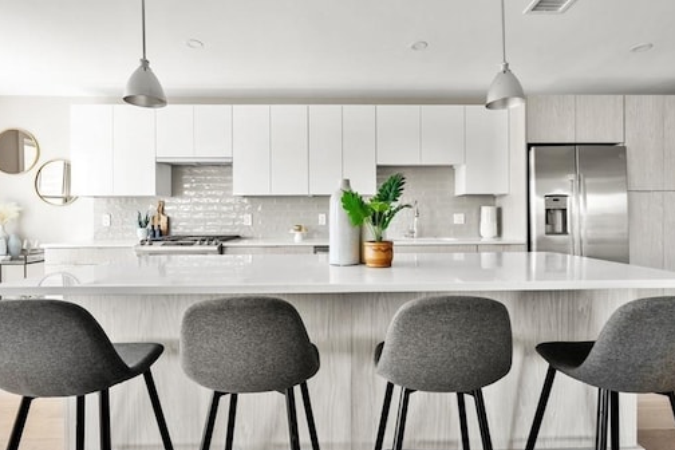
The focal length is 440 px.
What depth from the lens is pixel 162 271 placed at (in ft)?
6.00

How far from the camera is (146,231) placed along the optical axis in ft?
14.3

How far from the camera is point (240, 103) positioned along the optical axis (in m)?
4.65

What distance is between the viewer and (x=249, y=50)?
130 inches

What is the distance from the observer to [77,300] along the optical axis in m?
1.81

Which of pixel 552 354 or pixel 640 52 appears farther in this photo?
pixel 640 52

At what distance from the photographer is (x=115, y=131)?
13.7 feet

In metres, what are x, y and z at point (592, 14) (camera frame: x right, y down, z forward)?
(1.62, -1.34, 2.71)

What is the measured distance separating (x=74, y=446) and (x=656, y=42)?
4.33m

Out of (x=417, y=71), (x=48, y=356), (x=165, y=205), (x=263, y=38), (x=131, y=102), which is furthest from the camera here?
(x=165, y=205)

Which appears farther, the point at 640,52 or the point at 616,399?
the point at 640,52

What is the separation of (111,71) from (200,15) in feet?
4.89

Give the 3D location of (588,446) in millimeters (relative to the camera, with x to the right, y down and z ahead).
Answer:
(1086, 957, 1862)

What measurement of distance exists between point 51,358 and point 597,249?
4038 millimetres

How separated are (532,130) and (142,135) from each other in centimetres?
363

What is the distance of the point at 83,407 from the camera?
174 centimetres

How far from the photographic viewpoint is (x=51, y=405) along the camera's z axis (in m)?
2.69

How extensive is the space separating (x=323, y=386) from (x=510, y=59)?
9.71 ft

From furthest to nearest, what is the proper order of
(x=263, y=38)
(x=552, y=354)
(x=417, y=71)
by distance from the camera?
(x=417, y=71) → (x=263, y=38) → (x=552, y=354)

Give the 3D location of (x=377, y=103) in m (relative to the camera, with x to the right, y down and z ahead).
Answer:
(0.43, -1.30, 4.64)

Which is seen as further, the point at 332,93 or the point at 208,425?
the point at 332,93

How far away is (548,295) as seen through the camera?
1.81m

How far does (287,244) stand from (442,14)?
2292 mm
